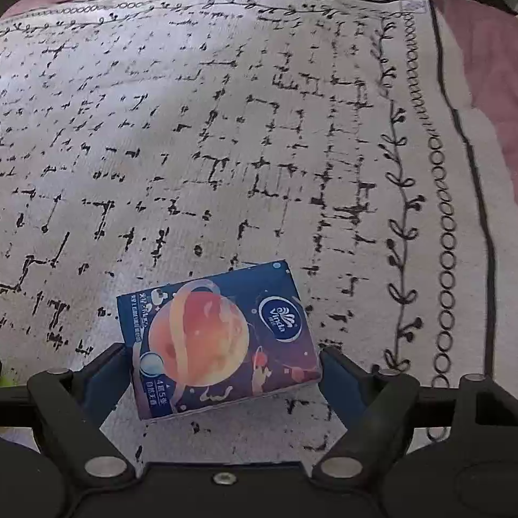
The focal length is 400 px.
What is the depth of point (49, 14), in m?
0.423
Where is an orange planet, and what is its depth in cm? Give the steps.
Position in the image: (214, 336)
Opposite edges: (163, 362), (241, 312)
Span in pixels = sqrt((241 - 163)^2 + (362 - 312)^2) = 93 px
True span ≈ 3.1 cm
Depth = focal length * true span / span in pixels = 400 * 3.1 / 93 = 13.3 cm
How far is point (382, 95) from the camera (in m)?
0.269
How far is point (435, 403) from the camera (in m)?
0.078
